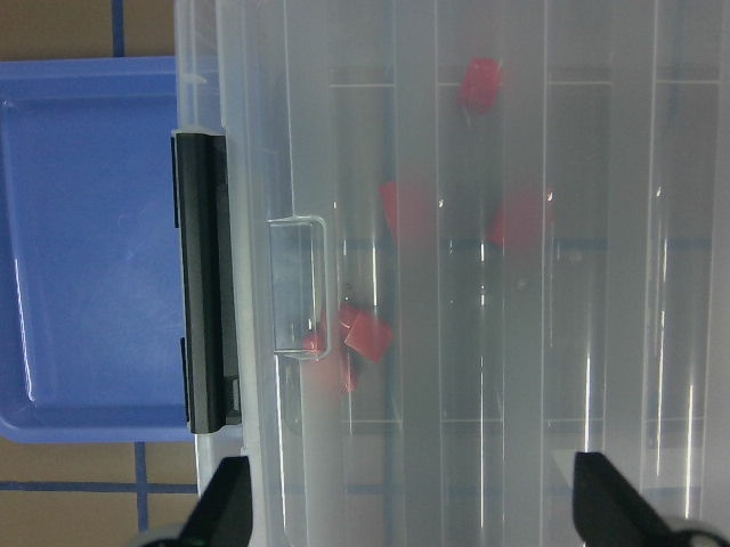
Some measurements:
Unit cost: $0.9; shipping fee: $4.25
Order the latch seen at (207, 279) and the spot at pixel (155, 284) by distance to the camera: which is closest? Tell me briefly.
The closer one is the latch seen at (207, 279).
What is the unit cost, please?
$0.9
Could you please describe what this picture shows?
A ridged, see-through plastic container with a black latch and several red pieces visible through it sits next to a blue tray on a tan surface with blue lines, with dark gripper fingers at the bottom edge.
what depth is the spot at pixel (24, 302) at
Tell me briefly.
That's 0.483m.
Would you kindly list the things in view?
Clear plastic container, red pieces, blue tray, black latch, gripper fingers, tiled surface
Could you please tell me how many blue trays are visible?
One blue tray
